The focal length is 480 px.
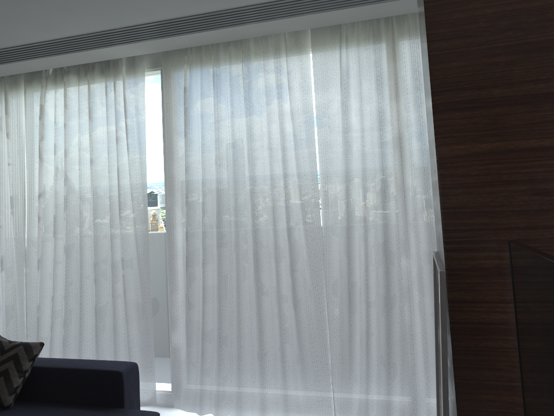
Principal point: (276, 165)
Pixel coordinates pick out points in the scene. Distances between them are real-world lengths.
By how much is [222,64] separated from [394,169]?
1.39 meters

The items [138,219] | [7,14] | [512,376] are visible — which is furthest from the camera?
[138,219]

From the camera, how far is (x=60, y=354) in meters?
3.68

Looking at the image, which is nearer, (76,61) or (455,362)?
(455,362)

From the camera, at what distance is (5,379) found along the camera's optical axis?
9.16 feet

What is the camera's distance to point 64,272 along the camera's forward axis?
143 inches

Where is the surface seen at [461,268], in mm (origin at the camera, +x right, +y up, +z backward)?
(499, -279, -1295)

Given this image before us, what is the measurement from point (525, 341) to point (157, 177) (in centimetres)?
297

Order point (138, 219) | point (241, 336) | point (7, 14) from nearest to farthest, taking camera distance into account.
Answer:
point (7, 14) → point (241, 336) → point (138, 219)

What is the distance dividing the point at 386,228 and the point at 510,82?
1.77 m

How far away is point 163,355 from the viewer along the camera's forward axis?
3.53 m

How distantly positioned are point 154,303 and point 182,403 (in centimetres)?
72

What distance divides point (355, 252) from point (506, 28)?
1.97 metres

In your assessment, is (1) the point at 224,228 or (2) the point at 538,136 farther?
(1) the point at 224,228

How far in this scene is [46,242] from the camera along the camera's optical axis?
3.74m

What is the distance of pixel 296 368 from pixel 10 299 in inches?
93.3

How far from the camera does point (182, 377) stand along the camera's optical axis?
10.9 ft

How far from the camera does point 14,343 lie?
9.74 feet

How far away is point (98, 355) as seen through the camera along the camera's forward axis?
3517 millimetres

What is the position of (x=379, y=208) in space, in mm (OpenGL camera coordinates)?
(647, -271, -3016)

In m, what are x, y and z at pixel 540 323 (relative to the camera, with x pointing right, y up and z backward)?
(0.51, -0.30, -0.92)

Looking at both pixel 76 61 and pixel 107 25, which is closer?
pixel 107 25

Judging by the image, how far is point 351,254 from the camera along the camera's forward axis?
3.00m
